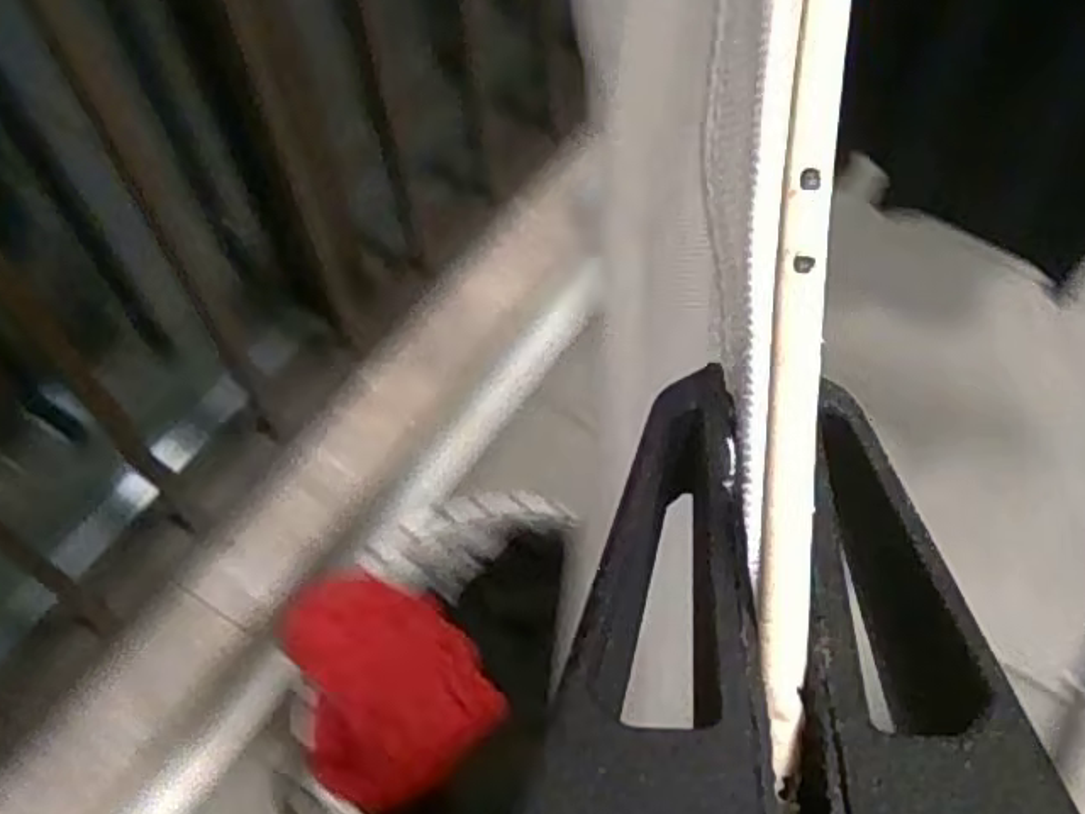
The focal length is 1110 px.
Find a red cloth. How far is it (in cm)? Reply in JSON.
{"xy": [407, 702], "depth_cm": 99.6}
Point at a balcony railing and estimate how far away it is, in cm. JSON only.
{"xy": [68, 100], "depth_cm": 77.8}
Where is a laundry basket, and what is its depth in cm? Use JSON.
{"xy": [429, 555], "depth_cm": 110.7}
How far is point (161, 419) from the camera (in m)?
1.039
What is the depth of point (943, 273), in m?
1.722
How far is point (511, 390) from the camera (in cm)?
134.8
